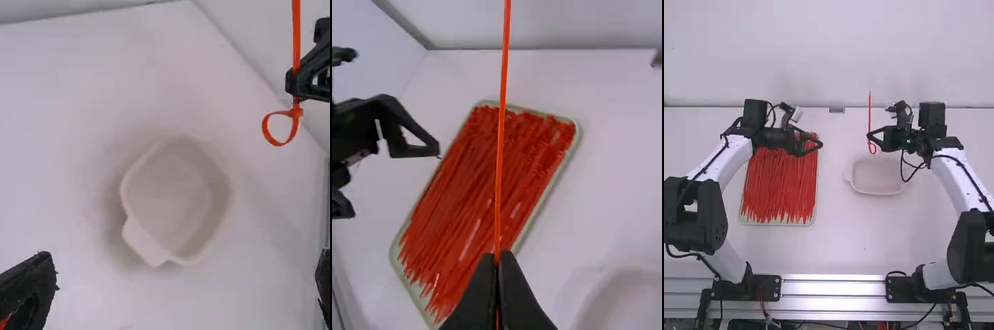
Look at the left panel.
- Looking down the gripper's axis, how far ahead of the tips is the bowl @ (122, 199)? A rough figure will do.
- Roughly 7in
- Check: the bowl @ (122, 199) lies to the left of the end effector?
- Yes
